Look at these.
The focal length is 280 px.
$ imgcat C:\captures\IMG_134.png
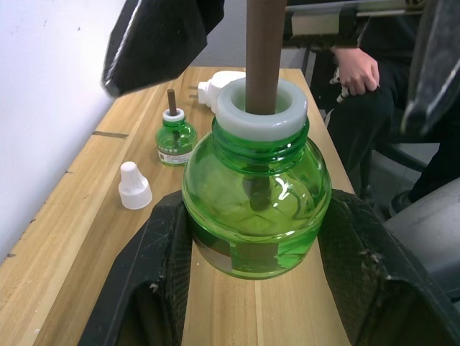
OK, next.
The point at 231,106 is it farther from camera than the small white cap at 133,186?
no

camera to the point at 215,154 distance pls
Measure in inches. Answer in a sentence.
It's roughly 2.9 inches from the lens.

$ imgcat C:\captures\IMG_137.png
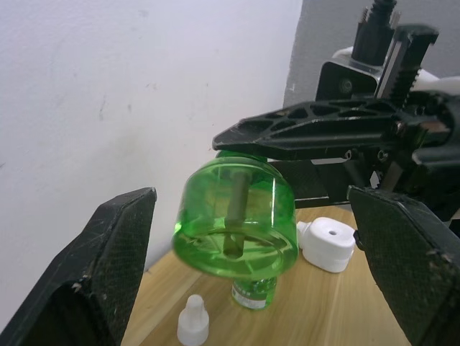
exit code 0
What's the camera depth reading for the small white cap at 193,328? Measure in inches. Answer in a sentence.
It's roughly 9.5 inches from the lens.

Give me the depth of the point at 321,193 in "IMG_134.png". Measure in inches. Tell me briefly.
Estimated at 3.0 inches.

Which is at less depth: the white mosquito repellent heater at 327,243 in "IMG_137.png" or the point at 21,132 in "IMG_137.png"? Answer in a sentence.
The point at 21,132 in "IMG_137.png" sits closer.

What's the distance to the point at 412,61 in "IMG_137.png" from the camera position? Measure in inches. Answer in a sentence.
That's 4.6 inches.

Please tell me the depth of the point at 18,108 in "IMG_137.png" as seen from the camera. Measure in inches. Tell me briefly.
Estimated at 7.1 inches.

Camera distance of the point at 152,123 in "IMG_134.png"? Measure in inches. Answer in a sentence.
The camera is 14.7 inches from the point at 152,123 in "IMG_134.png".

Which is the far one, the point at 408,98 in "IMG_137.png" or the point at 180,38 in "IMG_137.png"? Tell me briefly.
Farther: the point at 180,38 in "IMG_137.png"

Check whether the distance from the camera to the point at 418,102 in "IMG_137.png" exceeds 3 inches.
yes

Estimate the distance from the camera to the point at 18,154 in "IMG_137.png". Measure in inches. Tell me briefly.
7.4 inches or so.

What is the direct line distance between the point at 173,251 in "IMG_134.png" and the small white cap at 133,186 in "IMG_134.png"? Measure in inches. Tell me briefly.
Approximately 7.9 inches.

